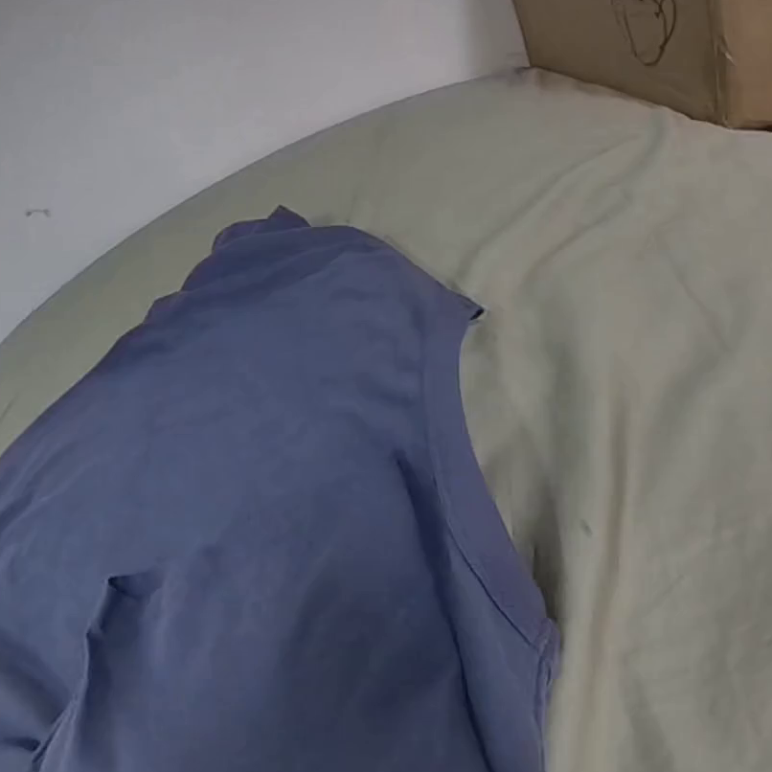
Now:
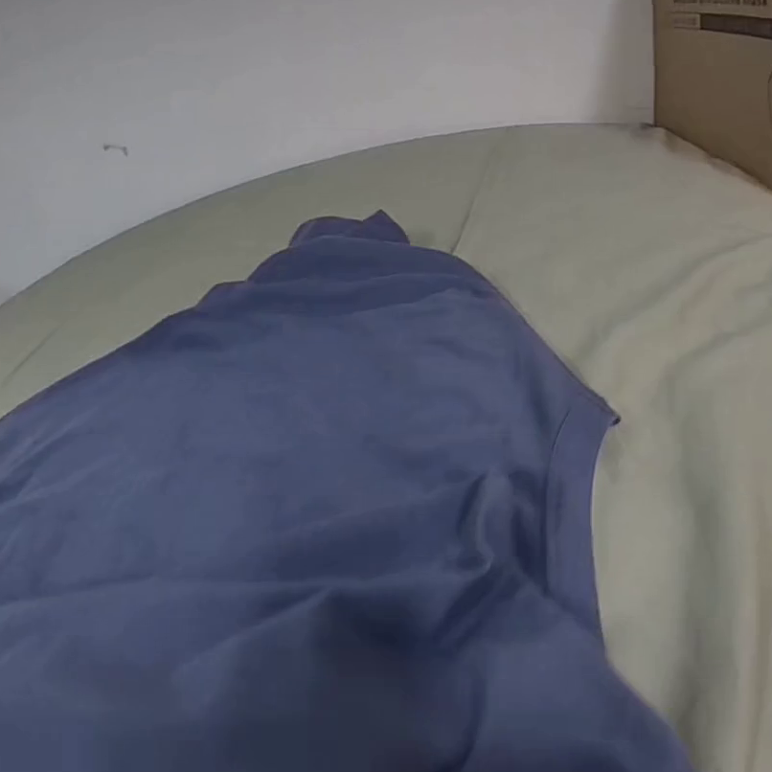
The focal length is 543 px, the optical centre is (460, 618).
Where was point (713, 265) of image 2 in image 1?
[574, 176]
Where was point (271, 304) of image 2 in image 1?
[203, 304]
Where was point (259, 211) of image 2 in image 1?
[182, 233]
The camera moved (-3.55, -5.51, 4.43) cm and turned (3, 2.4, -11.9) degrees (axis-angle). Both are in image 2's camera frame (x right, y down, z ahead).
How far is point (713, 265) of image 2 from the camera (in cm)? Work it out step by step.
Same point in image 1: (574, 176)
Lens distortion: too large to triangulate
Depth by eye ≈ 30.6 cm
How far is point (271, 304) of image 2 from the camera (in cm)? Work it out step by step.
Same point in image 1: (203, 304)
Lens distortion: too large to triangulate
Depth by eye ≈ 30.9 cm
